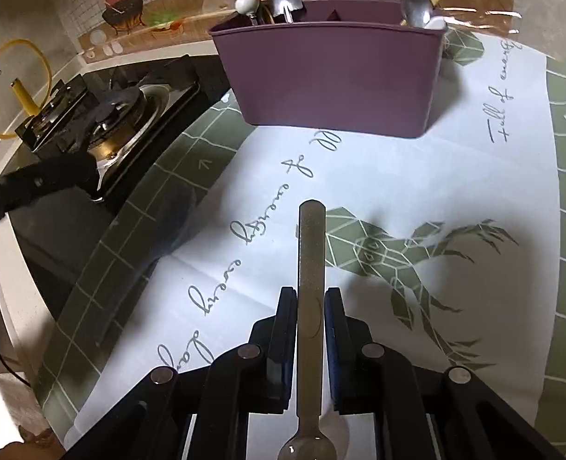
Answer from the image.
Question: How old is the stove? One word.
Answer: Unknown

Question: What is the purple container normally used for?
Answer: It is normally used to hold utensils.

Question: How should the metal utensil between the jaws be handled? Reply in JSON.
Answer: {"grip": "hold the flat handle", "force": "firm but gentle", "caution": "avoid letting it twist or slip"}

Question: Camera distance of the spot at (113, 125)?
Answer: 288 mm.

Question: Could you figure out which of the spot at (305, 407) and the spot at (175, 274) is farther away?
Answer: The spot at (175, 274).

